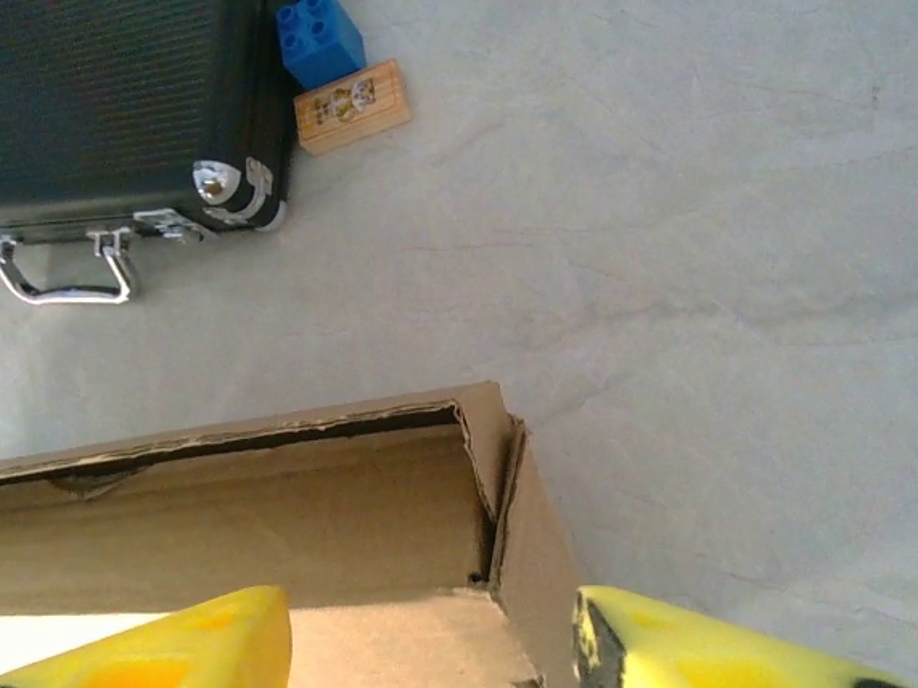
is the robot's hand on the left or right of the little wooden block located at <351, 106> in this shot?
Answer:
Right
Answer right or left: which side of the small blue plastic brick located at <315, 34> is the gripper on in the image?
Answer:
Right
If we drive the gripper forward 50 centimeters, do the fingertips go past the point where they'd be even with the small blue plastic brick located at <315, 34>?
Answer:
Yes
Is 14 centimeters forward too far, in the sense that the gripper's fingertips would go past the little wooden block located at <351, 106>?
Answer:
No
